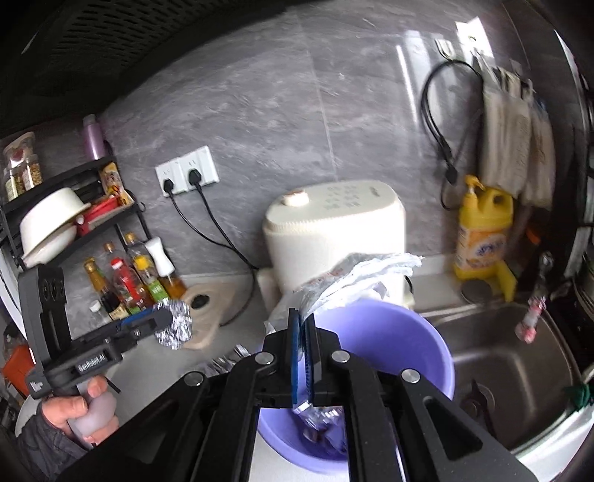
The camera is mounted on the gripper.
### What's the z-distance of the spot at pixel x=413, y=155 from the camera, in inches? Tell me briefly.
The estimated depth of the spot at pixel x=413, y=155 from the camera is 15.4 inches.

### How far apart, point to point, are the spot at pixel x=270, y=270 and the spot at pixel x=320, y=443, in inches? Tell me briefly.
From the spot at pixel x=270, y=270 to the spot at pixel x=320, y=443 it is 12.3 inches.

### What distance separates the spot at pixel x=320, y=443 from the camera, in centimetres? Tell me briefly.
In camera coordinates, the spot at pixel x=320, y=443 has a depth of 21.8 centimetres.

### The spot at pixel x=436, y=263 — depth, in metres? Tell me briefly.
From the viewpoint of this photo, the spot at pixel x=436, y=263 is 0.488 metres away.

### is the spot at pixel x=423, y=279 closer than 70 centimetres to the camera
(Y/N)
Y

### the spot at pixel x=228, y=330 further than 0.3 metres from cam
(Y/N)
Y

